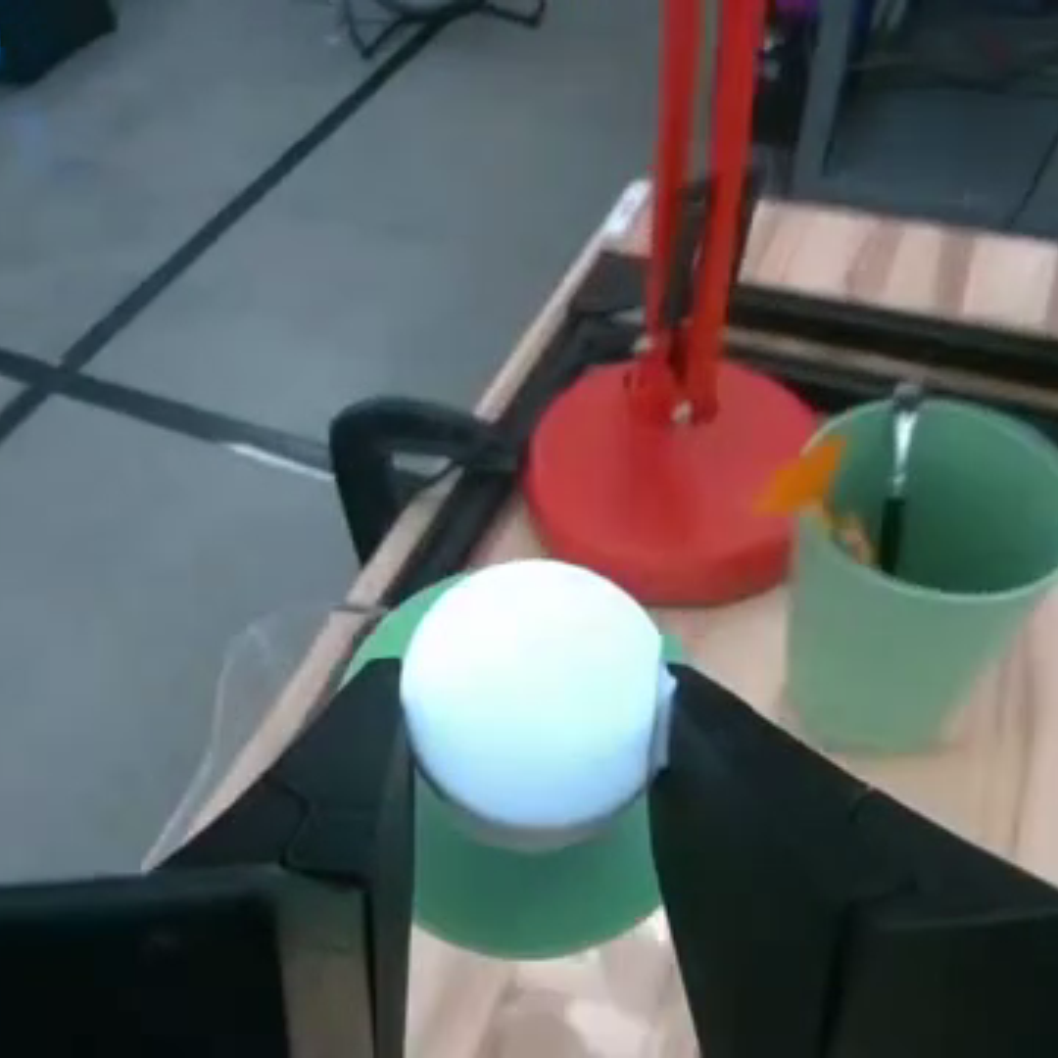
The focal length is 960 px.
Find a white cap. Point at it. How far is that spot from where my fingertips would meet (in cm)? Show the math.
Where the fingertips would meet: pixel (565, 705), depth: about 11.0 cm
White cap: pixel (539, 680), depth: about 9.1 cm
Ahead = object depth - fingertip depth = 9.1 - 11.0 = -1.9 cm
Right of the fingertips: about -0.4 cm
Down from the fingertips: about -0.6 cm
Distance = sqrt(ahead^2 + right^2 + down^2) = sqrt((-1.9)^2 + (-0.4)^2 + (-0.6)^2) = 2.0 cm
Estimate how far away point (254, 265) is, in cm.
214.8
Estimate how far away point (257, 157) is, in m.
2.483
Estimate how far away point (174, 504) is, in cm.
166.6
